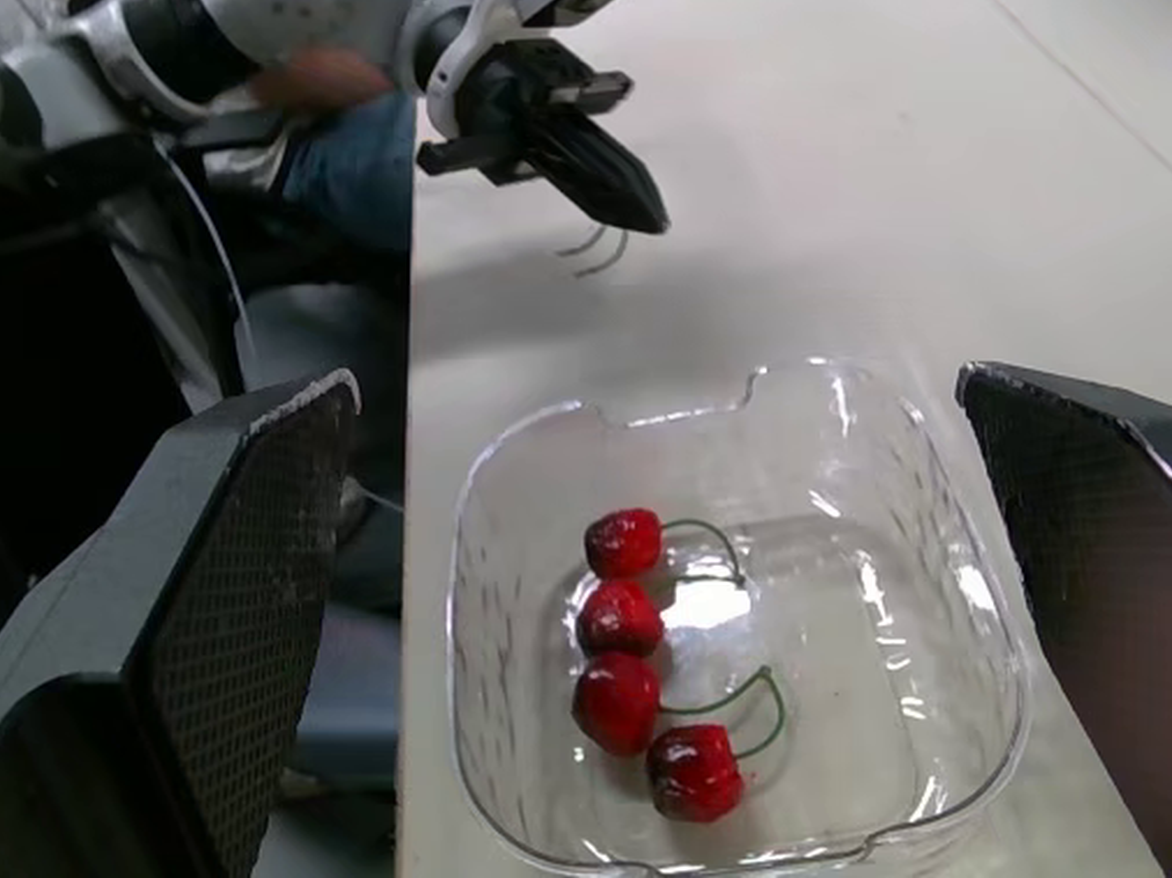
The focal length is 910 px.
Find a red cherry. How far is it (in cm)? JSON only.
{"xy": [617, 693], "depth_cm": 30.1}
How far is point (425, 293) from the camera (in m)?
0.500
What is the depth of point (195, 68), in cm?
42.5
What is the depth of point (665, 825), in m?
0.288
